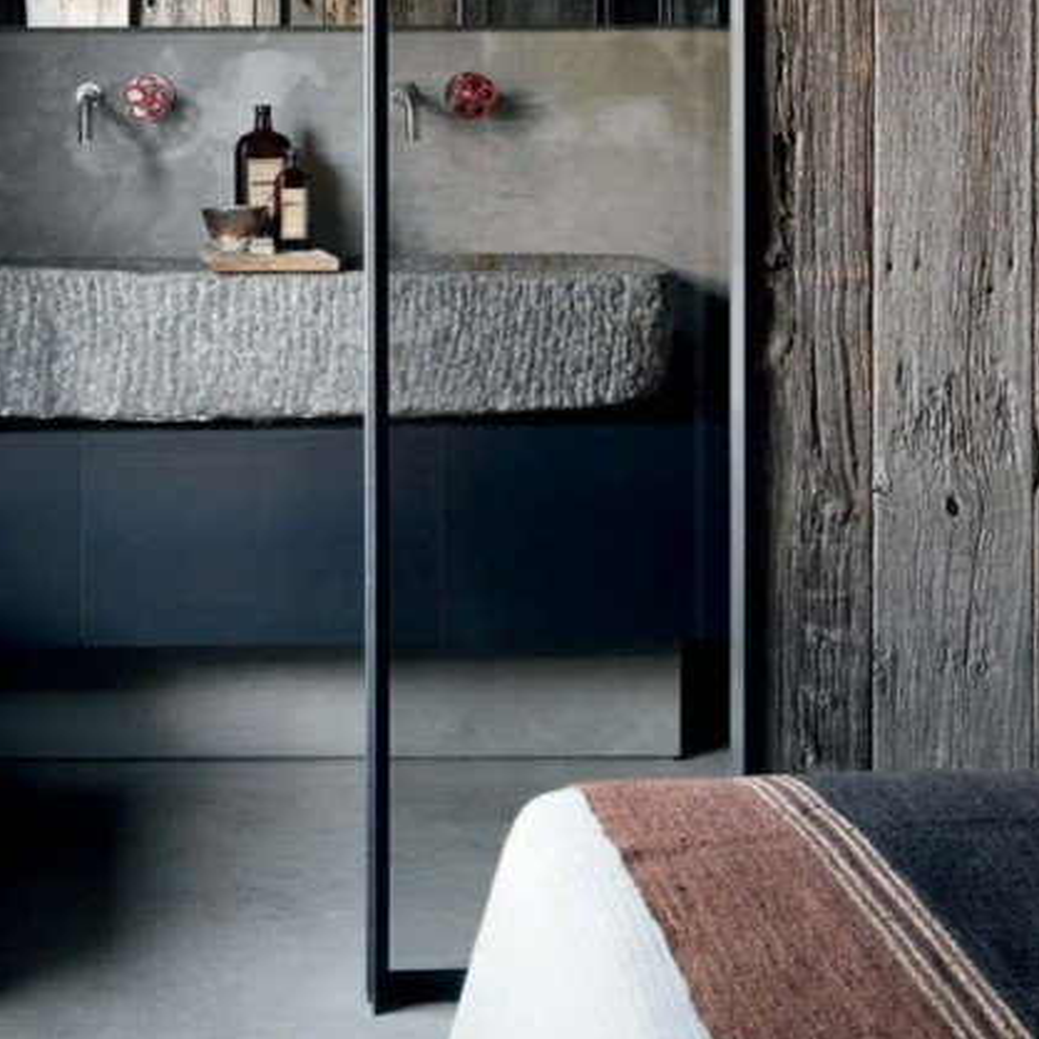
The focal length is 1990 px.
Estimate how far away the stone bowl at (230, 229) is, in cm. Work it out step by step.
Endpoints: (203, 222), (267, 222)
Real span: about 12.4 cm
Apparent span = 267 - 203 = 64 px
Depth = focal length * real span / apparent span = 1990 * 12.4 / 64 = 385.6 cm
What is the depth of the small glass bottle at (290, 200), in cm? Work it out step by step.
Endpoints: (292, 150), (292, 249)
Real span: about 19.6 cm
Apparent span = 249 - 150 = 99 px
Depth = focal length * real span / apparent span = 1990 * 19.6 / 99 = 394.0 cm
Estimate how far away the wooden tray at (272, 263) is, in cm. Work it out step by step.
Endpoints: (203, 262), (340, 261)
Real span: about 25.2 cm
Apparent span = sqrt((340 - 203)^2 + (262 - 261)^2) = 137 px
Depth = focal length * real span / apparent span = 1990 * 25.2 / 137 = 366.0 cm
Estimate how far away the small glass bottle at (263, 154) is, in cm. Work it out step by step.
Endpoints: (269, 105), (239, 206)
Real span: about 21.6 cm
Apparent span = sqrt((269 - 239)^2 + (206 - 105)^2) = 105 px
Depth = focal length * real span / apparent span = 1990 * 21.6 / 105 = 409.4 cm
